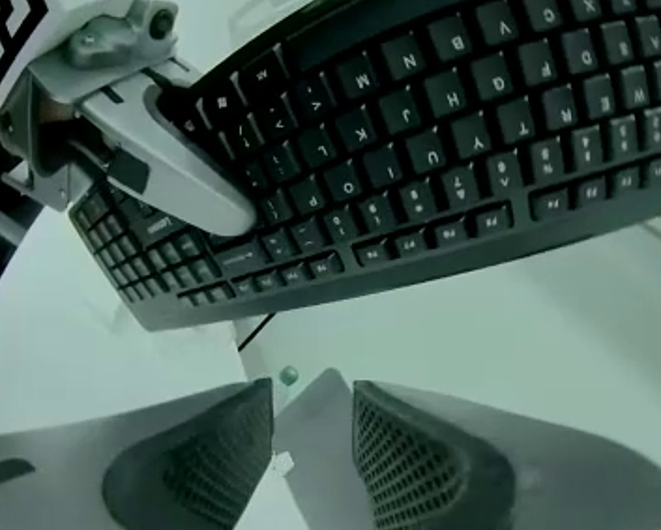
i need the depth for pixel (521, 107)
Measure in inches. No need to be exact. 4 in
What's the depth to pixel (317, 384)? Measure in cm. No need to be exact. 54 cm
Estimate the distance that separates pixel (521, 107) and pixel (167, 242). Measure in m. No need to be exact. 0.21 m
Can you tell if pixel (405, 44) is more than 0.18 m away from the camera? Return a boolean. false
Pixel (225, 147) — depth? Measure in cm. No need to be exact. 13 cm
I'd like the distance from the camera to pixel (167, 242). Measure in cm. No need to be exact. 16 cm
